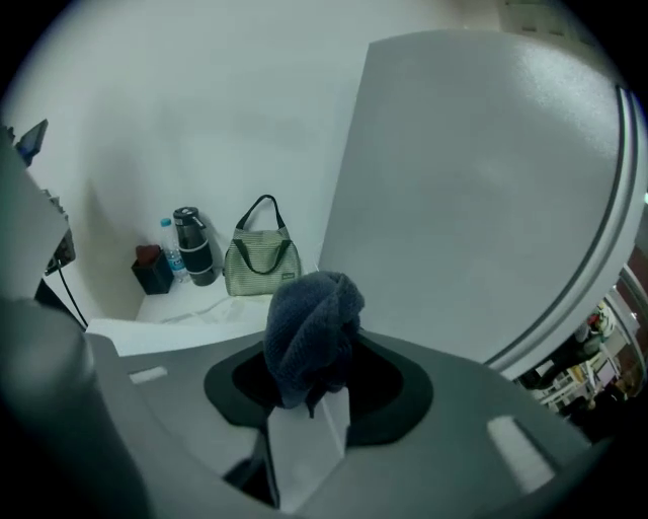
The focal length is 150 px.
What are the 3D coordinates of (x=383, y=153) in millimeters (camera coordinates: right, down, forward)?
(123, -210, 269)

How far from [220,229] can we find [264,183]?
20.7cm

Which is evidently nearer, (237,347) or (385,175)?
(237,347)

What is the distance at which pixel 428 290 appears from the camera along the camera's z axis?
0.826 ft

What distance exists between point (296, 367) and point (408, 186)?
0.303m

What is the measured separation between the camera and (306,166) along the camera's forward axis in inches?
16.96

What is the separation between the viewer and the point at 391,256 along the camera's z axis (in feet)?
1.010

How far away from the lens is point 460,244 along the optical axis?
19.5 cm

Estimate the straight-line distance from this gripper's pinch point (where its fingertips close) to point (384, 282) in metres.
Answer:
0.273

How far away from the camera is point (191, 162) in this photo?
0.958 feet

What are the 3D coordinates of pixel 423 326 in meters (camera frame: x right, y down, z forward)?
(0.208, 0.147, 0.267)

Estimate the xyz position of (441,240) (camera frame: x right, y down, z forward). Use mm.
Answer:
(198, -25, 218)

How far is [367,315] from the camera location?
39.9cm

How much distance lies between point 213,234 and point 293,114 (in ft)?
1.432

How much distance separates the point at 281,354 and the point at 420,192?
294 mm

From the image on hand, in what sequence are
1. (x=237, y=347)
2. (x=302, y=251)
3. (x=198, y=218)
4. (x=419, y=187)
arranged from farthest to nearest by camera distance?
(x=302, y=251), (x=198, y=218), (x=419, y=187), (x=237, y=347)

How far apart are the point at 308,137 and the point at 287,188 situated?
165 mm

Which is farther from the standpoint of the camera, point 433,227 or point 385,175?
point 385,175

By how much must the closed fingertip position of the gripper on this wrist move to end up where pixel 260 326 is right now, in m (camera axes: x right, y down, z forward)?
(-0.164, 0.141, 0.274)

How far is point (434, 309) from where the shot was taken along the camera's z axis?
245 millimetres

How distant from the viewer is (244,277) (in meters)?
0.412

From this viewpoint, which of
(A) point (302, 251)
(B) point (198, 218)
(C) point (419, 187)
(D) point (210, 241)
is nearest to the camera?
(C) point (419, 187)

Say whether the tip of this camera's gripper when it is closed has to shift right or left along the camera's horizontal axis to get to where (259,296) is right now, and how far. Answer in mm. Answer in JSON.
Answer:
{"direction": "left", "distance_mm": 190}

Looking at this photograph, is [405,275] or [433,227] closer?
[433,227]

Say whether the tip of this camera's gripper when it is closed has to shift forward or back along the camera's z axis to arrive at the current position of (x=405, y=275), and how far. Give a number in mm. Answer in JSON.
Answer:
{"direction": "forward", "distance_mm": 181}

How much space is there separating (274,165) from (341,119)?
0.815 ft

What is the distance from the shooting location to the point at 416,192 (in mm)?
233
